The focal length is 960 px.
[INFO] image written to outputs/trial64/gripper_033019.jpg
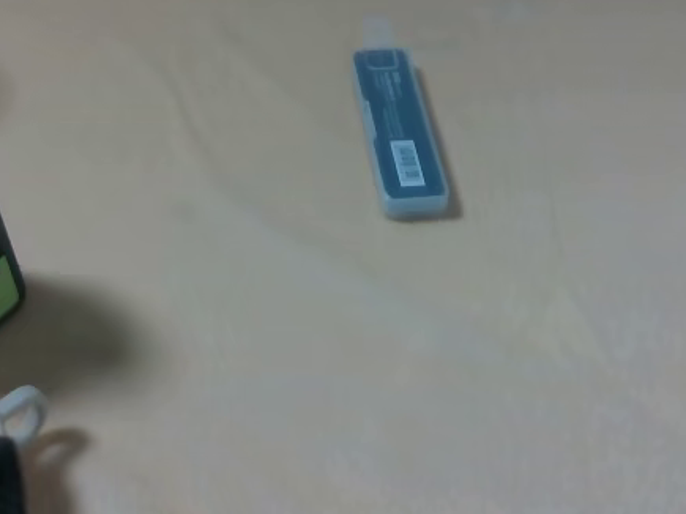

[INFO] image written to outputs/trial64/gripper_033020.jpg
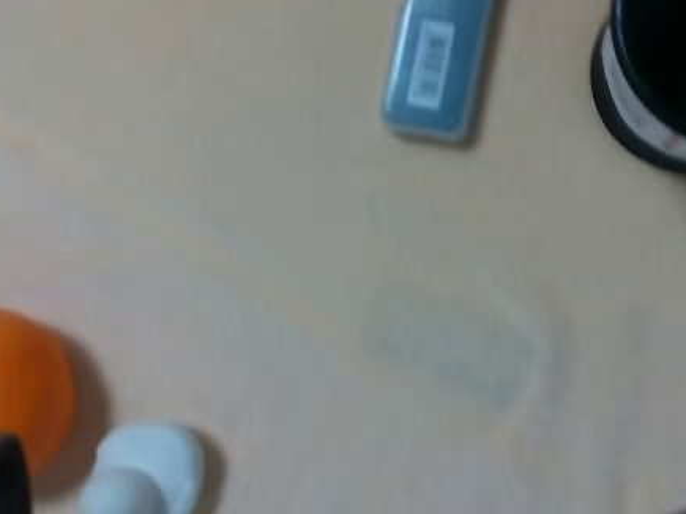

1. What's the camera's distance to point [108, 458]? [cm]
approximately 38.1 cm
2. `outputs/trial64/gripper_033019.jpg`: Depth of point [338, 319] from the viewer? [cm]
approximately 45.7 cm
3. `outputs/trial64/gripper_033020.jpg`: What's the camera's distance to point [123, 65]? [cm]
approximately 40.2 cm
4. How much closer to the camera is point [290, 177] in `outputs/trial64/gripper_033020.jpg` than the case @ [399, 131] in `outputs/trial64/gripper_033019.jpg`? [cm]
12.8 cm
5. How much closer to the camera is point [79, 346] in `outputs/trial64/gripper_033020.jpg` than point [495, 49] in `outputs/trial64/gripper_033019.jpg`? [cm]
18.7 cm
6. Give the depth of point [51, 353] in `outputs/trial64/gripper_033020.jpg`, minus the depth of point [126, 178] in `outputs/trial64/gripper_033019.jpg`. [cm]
-13.4 cm
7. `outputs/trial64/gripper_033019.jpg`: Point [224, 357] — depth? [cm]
approximately 44.2 cm
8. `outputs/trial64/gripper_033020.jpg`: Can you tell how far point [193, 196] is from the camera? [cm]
approximately 39.8 cm
